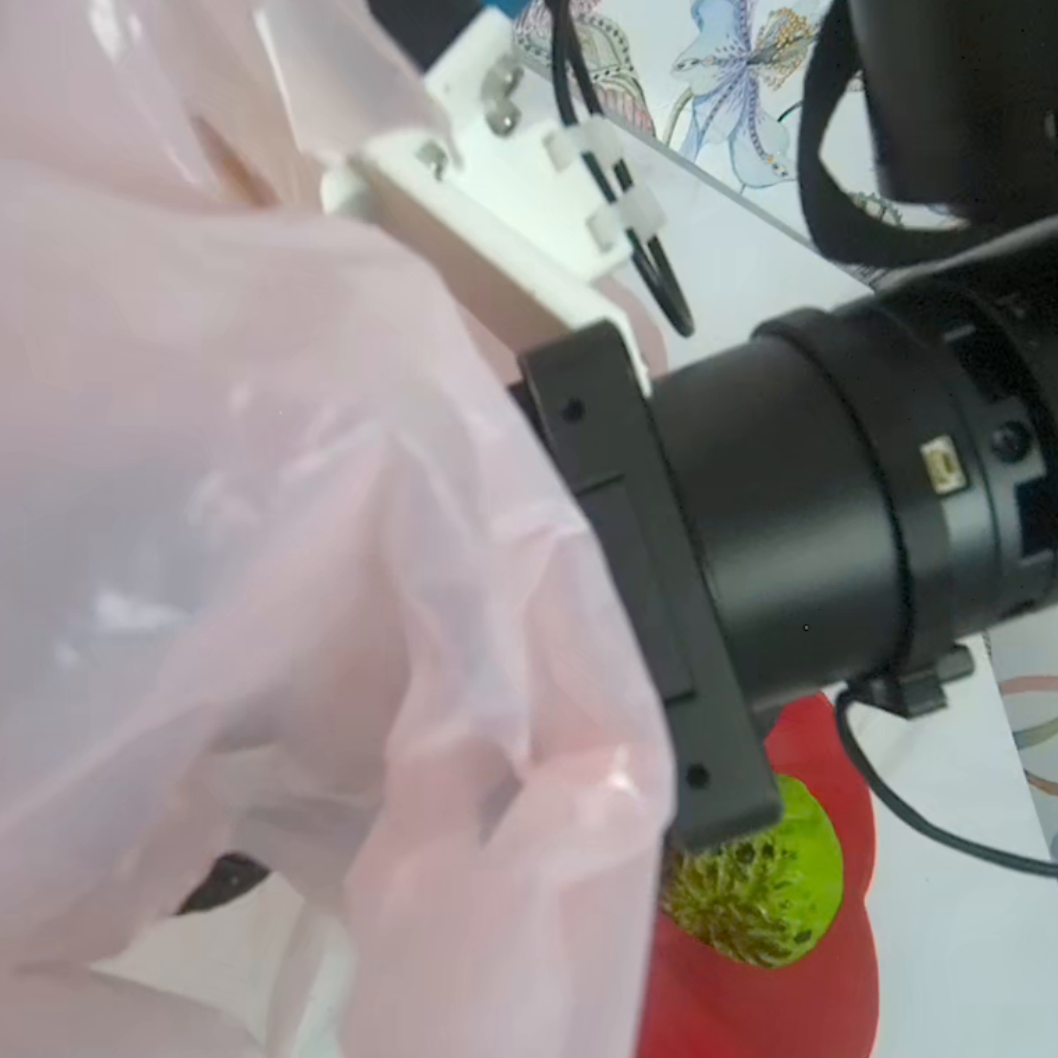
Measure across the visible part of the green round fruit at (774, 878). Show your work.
Real size ≈ 6.3 cm
Edge pixels: (704, 944), (832, 826)
Size in the image = √((832 - 704)² + (944 - 826)²) = 174 px
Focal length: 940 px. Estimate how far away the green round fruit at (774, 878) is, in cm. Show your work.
Depth = focal length × real size / size in the image = 940 × 6.3 / 174 = 34.0 cm
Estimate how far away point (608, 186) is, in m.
0.16
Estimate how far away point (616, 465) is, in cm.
12.8
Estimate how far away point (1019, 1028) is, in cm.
53.9
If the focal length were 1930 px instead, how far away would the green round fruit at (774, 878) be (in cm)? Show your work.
Depth = focal length × real size / size in the image = 1930 × 6.3 / 174 = 69.9 cm
